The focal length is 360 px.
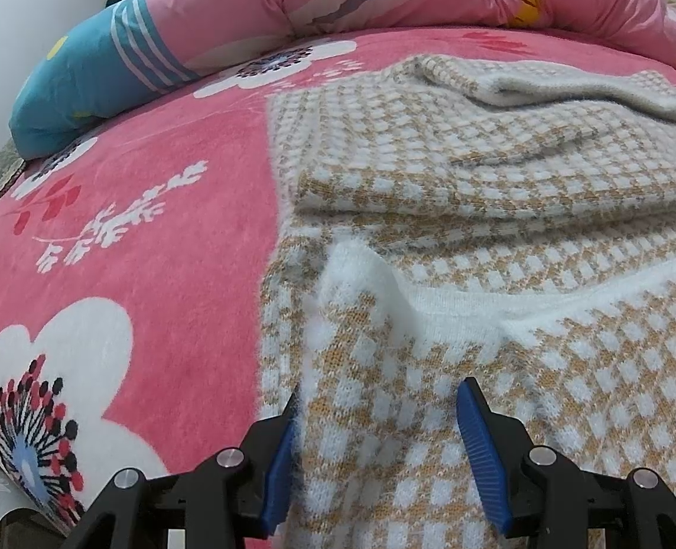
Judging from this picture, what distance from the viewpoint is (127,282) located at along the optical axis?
193mm

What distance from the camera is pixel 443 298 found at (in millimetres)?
136

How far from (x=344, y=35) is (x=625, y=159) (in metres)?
0.56

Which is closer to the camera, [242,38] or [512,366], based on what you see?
[512,366]

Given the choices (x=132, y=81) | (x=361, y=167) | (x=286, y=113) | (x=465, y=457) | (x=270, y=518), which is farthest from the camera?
(x=132, y=81)

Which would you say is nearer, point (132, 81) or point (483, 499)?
point (483, 499)

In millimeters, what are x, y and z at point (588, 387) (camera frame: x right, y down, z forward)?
(77, 35, 90)

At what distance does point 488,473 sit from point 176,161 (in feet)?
1.04

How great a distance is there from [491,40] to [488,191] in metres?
0.46

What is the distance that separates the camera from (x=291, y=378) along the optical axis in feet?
0.39

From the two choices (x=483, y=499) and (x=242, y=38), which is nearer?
(x=483, y=499)

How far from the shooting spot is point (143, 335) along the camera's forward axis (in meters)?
0.16

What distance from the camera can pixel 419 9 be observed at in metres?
0.50

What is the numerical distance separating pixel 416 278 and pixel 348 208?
41 millimetres

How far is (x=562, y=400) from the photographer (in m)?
0.09

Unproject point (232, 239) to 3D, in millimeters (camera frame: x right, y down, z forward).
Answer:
(-59, -20, 196)

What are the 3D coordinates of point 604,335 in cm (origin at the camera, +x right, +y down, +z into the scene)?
(8.9, 1.9, 9.7)

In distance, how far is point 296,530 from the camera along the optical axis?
8.0cm

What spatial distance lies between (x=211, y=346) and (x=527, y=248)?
147mm

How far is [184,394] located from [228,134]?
0.771 feet

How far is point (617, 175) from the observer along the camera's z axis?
0.13 metres

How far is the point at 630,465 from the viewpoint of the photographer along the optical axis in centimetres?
7.2

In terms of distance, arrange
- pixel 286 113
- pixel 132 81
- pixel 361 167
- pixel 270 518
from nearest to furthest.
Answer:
pixel 270 518
pixel 361 167
pixel 286 113
pixel 132 81
